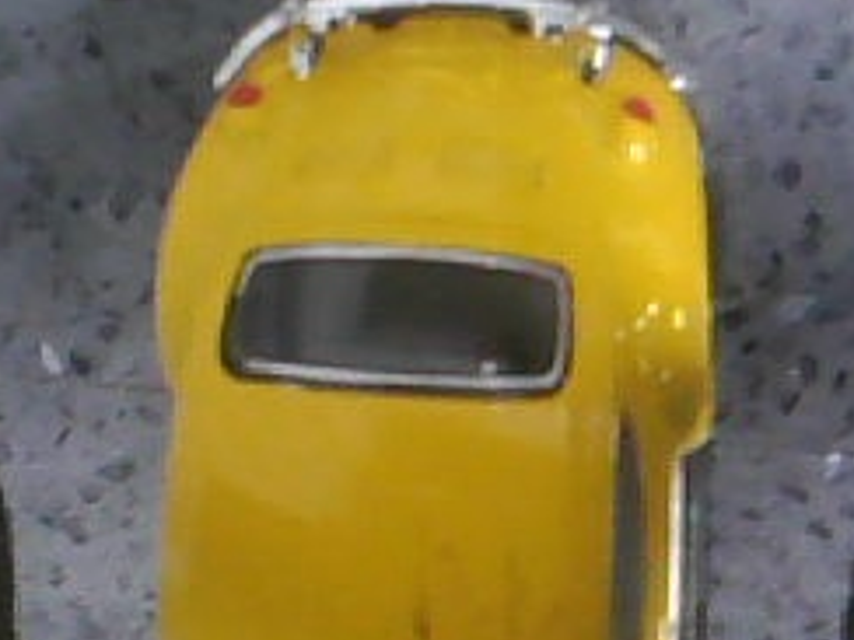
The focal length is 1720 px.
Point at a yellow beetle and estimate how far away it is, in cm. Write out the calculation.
Position in the image: (432, 281)
Edges: (166, 536), (698, 536)
Apparent size = 698 - 166 = 532 px
True size ≈ 4.2 cm
Distance = focal length * true size / apparent size = 1720 * 4.2 / 532 = 13.6 cm
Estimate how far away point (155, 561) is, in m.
0.168
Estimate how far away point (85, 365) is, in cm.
16.6
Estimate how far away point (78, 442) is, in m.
0.167
